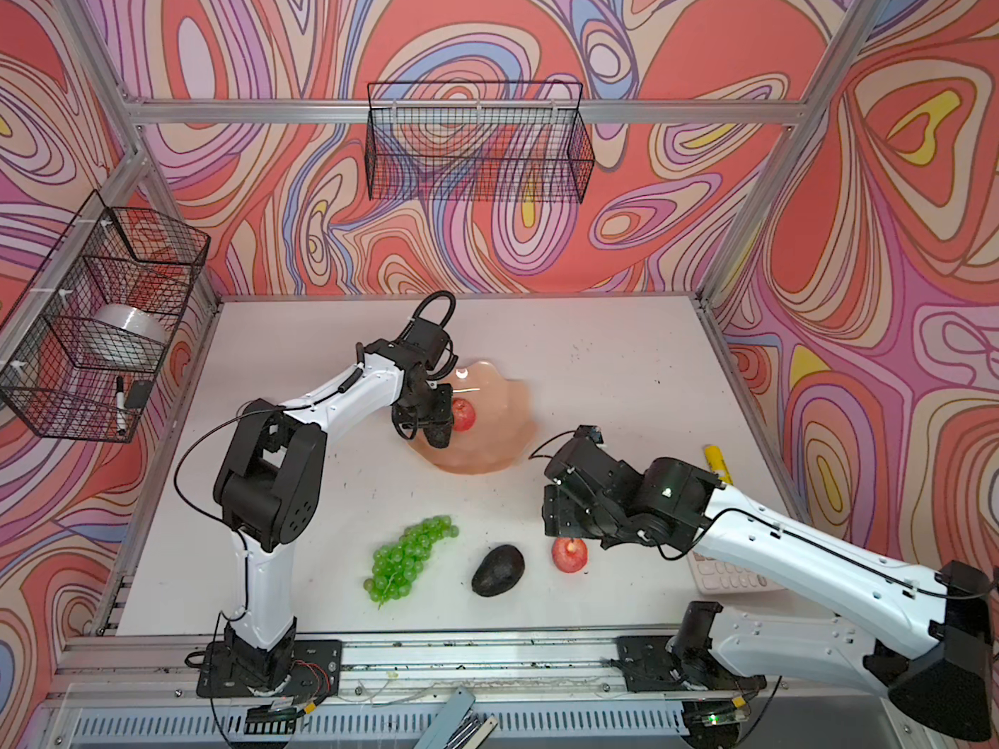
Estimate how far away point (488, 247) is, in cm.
118.1
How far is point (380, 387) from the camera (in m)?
0.648
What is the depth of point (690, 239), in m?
1.178
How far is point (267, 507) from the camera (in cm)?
51.2
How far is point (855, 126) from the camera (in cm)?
84.5
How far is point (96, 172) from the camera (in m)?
0.858
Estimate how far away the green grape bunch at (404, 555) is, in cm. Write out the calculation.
Actual size ~ 16.1 cm
Edge pixels: (370, 595), (437, 515)
Apparent size = sqrt((437 - 370)**2 + (595 - 515)**2) = 104 px
Focal length ~ 520 px
Distance = focal length * actual size / apparent size = 520 * 16.1 / 104 = 80.5 cm
